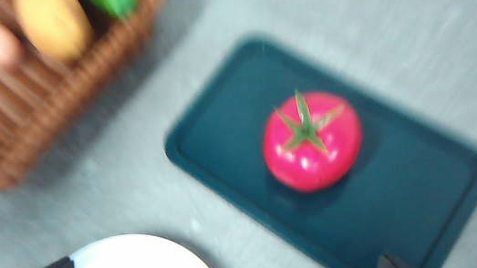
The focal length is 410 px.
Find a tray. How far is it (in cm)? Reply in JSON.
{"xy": [408, 196], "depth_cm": 35.6}
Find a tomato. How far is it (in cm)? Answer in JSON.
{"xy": [313, 139], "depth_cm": 31.5}
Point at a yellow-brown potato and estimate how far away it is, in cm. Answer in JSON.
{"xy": [51, 16], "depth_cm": 39.1}
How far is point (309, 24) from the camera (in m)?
0.432
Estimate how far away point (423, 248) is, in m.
0.340
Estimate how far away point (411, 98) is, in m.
0.390
